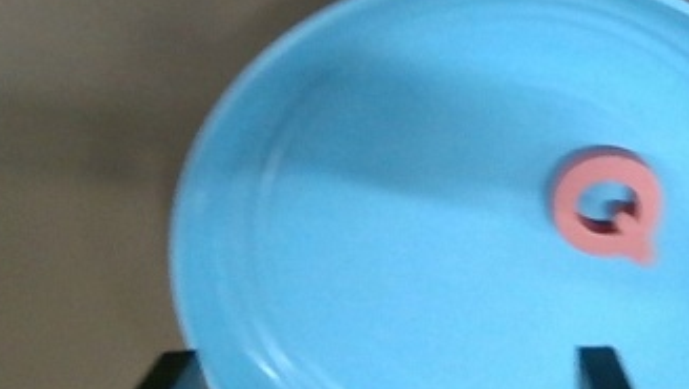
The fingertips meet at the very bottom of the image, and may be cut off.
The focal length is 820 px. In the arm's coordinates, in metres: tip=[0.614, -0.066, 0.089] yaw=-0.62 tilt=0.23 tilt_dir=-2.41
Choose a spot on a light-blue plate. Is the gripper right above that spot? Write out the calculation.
Light-blue plate: pixel (398, 244)
Spot straight below the gripper: (419, 179)
Offset right in the image ≈ -0.007 m
Offset up in the image ≈ -0.022 m
Image right, in the arm's axes = (cos(yaw), sin(yaw)) = (cos(-0.62), sin(-0.62)) = (0.814, -0.581)
Image up, in the arm's axes = (-sin(yaw), cos(yaw)) = (0.581, 0.814)
Move = offset right × image right + offset up × image up = -0.007 × (0.814, -0.581) + (-0.022) × (0.581, 0.814) = (-0.018, -0.014) m
Goal = tip + move = (0.614, -0.066) + (-0.018, -0.014) = (0.596, -0.080) m
Distance to move = √((-0.018)² + (-0.014)²) = 0.023 m
Lined up (within 0.02 m)? 0.023 ≥ 0.02, so no
